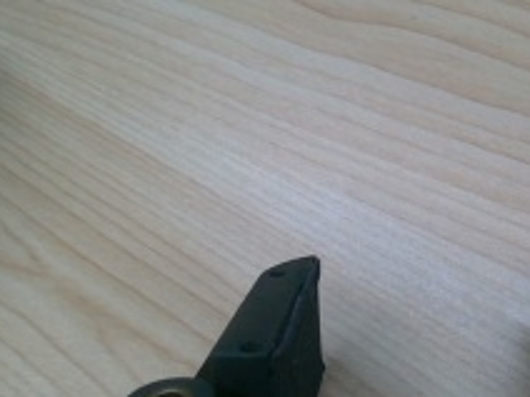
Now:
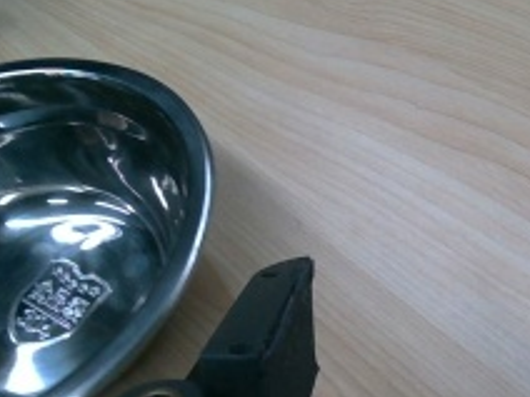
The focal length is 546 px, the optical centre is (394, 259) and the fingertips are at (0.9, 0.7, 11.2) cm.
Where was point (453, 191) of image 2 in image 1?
[204, 22]
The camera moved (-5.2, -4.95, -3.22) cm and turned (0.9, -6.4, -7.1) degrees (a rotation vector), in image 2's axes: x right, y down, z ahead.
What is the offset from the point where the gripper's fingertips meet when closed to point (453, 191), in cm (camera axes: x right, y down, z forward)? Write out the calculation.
In image 1: (204, 22)
Lens distortion: small
Corrected for the turn = (204, 22) rotated by (-0.9, 6.4, 7.1) degrees = (300, 22)
Shift in y = 22 − 191 = -169 px
Pixels from centre = 22 − 259 = -237 px
Depth = (focal length × move down − pixels from centre × move ahead) ÷ shift = (546 × (-4.95) − (-237) × (-3.22)) ÷ (-169) = (-2702.7 − 763.14) ÷ (-169) = -3465.84 ÷ (-169) = 20.5 cm
Right of the camera = (x − centre x) × depth ÷ focal length = (453 − 394) × 20.5 ÷ 546 = 2.2 cm
Down from the camera = (y − centre y) × depth ÷ focal length = (191 − 259) × 20.5 ÷ 546 = -2.6 cm
From the fingertips = (right, down, depth) − fingertips = (2.2, -2.6, 20.5) − (0.9, 0.7, 11.2) = (1.3, -3.3, 9.3) cm
Between the fingers? no
